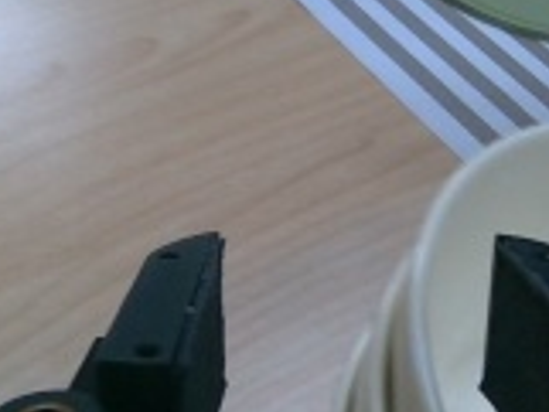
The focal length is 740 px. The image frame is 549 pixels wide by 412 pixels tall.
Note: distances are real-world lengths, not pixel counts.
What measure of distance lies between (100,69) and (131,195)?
0.070 m

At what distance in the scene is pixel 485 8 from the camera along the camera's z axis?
0.368 m

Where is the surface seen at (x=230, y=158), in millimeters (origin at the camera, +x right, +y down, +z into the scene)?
(-17, -18, 287)

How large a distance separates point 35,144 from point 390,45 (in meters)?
0.165

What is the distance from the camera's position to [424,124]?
0.313 m

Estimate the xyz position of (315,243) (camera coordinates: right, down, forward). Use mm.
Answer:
(15, 14, 264)

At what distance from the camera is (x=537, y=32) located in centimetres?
36.2

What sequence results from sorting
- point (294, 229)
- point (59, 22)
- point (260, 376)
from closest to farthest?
point (260, 376)
point (294, 229)
point (59, 22)

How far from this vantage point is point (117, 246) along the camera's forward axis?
0.253 m

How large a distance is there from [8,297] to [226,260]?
7.1cm

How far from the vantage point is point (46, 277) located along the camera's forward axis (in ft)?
0.792

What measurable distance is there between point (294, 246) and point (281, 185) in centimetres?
2.9

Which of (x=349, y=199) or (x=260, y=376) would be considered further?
(x=349, y=199)

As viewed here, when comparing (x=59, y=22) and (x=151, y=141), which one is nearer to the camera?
(x=151, y=141)

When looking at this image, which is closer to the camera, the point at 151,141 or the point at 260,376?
the point at 260,376

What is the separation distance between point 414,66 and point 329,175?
0.084 metres

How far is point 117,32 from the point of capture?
0.328 metres

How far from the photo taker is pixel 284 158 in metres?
0.290

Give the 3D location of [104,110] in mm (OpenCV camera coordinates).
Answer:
(-66, -37, 295)

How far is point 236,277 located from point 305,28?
0.477ft

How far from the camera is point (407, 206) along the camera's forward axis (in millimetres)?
281

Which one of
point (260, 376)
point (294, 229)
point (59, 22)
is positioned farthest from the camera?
point (59, 22)

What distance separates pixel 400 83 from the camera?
32.9 centimetres
